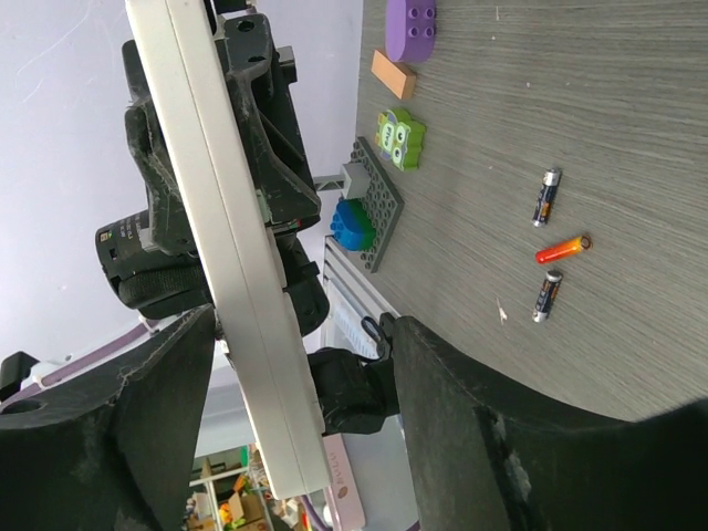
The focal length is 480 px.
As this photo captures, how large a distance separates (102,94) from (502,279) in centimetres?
50.2

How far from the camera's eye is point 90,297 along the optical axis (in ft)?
2.179

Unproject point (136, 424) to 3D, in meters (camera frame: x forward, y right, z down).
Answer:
(0.077, -0.037, 0.027)

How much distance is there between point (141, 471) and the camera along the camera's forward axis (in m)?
0.080

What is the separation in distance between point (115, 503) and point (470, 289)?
42.2 centimetres

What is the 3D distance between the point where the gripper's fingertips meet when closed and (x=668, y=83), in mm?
257

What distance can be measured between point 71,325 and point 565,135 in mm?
679

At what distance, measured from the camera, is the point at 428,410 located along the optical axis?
0.338ft

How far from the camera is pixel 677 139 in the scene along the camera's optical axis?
278 mm

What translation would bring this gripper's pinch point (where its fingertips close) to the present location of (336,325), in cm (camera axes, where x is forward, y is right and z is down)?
(65.0, -1.4, 8.3)

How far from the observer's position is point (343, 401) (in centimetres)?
47.4

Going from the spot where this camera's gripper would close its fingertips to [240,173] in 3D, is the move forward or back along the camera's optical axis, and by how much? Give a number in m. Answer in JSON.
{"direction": "back", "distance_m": 0.026}

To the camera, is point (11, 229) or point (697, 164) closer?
point (697, 164)

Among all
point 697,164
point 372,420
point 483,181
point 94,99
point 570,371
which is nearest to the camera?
point 697,164

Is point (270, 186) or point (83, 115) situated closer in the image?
point (270, 186)

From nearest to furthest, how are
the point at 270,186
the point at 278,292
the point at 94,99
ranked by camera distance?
the point at 278,292 < the point at 270,186 < the point at 94,99

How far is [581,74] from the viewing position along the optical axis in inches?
12.83

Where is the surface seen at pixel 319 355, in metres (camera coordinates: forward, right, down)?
(0.509, -0.038, 0.096)

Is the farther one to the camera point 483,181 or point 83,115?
point 83,115

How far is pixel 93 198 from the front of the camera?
1.984 feet

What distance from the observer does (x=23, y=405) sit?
0.070 m

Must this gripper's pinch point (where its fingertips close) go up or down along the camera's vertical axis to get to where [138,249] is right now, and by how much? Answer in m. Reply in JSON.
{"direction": "up", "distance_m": 0.027}

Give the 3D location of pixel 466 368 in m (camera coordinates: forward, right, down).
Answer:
(0.098, 0.022, 0.021)

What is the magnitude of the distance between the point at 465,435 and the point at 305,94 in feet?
2.118

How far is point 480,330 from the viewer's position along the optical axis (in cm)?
46.0

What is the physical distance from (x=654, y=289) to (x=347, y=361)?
0.293 m

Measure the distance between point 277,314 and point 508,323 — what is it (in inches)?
13.12
